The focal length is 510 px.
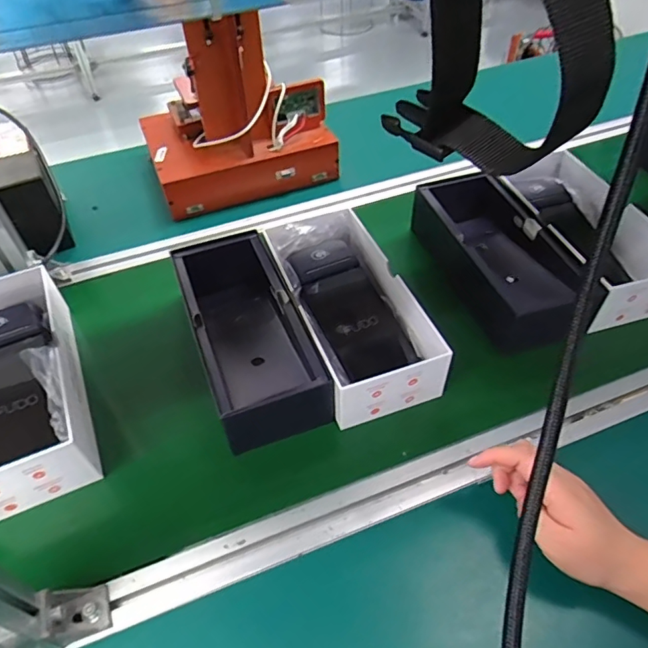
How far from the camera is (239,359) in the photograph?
1.801ft

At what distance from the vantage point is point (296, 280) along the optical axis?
1.918 ft

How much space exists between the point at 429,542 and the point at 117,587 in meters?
0.27

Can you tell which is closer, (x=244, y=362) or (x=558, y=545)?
(x=558, y=545)

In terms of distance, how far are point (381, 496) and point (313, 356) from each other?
0.15 meters

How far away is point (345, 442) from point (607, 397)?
0.28 meters

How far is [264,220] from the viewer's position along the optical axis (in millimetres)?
763

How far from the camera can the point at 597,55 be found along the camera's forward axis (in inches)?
6.91

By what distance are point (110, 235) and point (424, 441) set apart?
56.2 centimetres

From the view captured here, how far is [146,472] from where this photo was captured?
19.67 inches

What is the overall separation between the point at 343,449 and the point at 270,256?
23.7 cm

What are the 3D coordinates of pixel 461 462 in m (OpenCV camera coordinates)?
(0.132, 0.133, 0.486)

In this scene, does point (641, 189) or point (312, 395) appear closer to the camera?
point (312, 395)

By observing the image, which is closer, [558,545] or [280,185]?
[558,545]

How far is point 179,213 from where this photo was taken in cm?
74.9

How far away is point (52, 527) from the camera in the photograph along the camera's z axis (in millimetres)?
467

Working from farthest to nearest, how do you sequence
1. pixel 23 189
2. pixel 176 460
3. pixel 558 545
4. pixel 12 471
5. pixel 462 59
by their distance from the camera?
pixel 23 189
pixel 176 460
pixel 12 471
pixel 558 545
pixel 462 59

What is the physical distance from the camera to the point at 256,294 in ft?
2.09

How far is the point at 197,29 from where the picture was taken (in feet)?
2.19

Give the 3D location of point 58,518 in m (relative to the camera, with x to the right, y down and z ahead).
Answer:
(-0.254, 0.186, 0.474)

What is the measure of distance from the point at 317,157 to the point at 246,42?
0.580 ft

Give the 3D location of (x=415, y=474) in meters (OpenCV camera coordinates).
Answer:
(0.088, 0.145, 0.487)

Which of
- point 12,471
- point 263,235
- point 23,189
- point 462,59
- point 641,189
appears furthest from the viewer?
point 641,189
